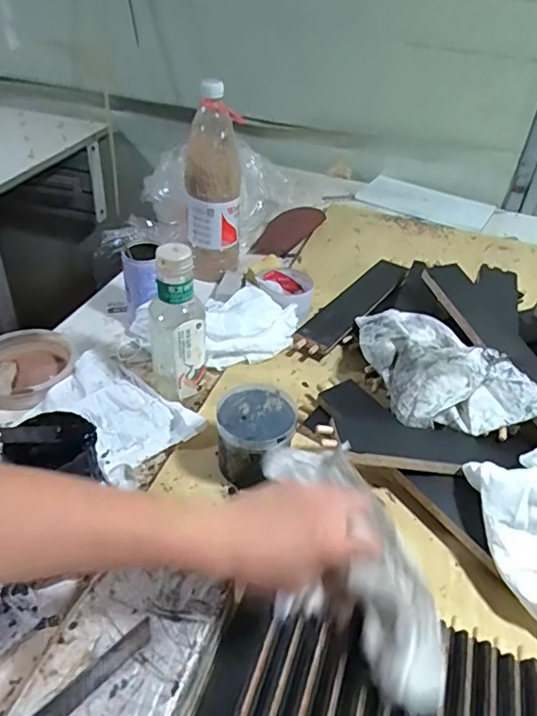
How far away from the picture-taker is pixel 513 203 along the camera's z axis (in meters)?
1.292

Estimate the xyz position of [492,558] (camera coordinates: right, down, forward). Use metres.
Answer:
(0.205, 0.183, 0.502)

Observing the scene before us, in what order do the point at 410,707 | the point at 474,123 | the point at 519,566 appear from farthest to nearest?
the point at 474,123 → the point at 519,566 → the point at 410,707

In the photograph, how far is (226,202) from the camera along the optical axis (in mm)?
852

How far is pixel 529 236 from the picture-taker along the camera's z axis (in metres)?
1.193

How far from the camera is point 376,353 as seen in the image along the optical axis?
679mm

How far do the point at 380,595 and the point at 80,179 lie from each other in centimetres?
140.4

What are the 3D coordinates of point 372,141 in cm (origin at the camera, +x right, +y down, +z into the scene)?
(25.7, -53.4, 135.4)

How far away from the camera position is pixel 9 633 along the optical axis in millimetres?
463

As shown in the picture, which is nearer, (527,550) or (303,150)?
(527,550)

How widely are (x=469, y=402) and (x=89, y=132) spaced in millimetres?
1152

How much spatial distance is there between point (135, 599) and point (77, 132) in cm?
122.9

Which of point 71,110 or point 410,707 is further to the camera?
point 71,110

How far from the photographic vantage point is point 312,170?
135.5cm

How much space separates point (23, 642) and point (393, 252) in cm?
85.5

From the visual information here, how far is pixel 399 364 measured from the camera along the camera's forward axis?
0.653 m

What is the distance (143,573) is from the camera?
43.2cm

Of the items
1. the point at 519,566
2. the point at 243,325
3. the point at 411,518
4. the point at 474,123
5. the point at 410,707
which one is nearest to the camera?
the point at 410,707

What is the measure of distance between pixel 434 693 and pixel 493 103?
123.5 cm

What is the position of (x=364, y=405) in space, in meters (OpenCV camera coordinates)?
(0.122, 0.061, 0.698)

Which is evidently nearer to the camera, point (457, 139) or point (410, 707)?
point (410, 707)

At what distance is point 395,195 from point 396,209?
0.210ft

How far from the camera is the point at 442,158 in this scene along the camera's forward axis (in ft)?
4.270
